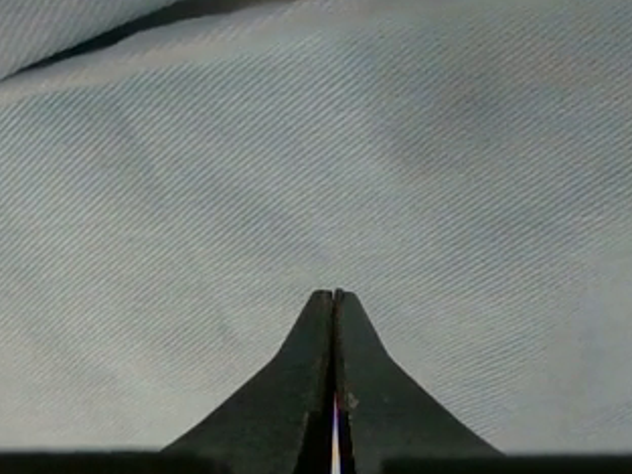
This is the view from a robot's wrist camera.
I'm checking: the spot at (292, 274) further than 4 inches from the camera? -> Yep
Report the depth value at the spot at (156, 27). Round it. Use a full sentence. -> The spot at (156, 27) lies at roughly 0.17 meters from the camera.
